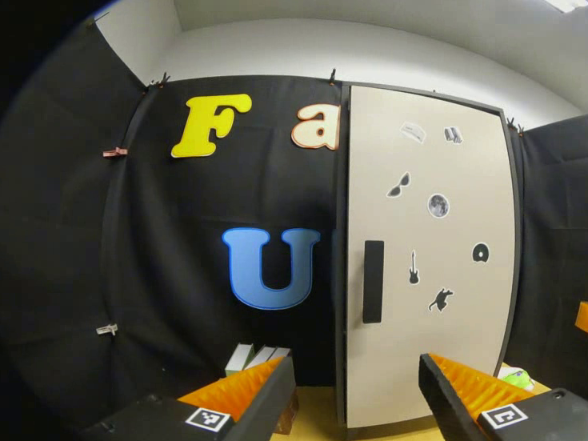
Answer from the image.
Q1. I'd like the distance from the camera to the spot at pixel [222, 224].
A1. That's 83.1 cm.

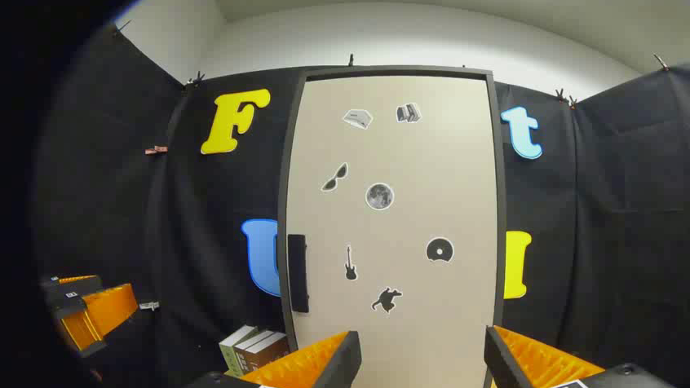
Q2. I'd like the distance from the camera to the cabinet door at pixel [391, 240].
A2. That's 39.6 cm.

